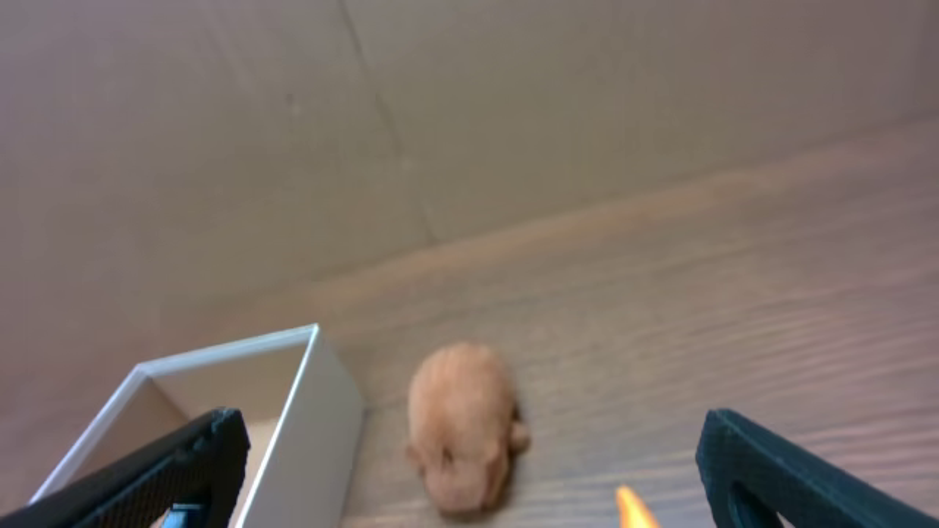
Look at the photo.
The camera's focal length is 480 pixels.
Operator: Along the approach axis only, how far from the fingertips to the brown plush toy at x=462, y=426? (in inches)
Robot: Something like 6.5 inches.
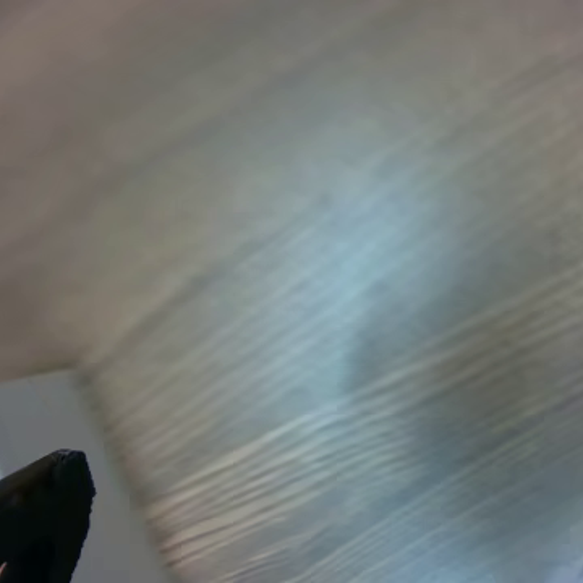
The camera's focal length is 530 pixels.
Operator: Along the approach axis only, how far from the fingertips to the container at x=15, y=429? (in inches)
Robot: Something like 6.7 inches.
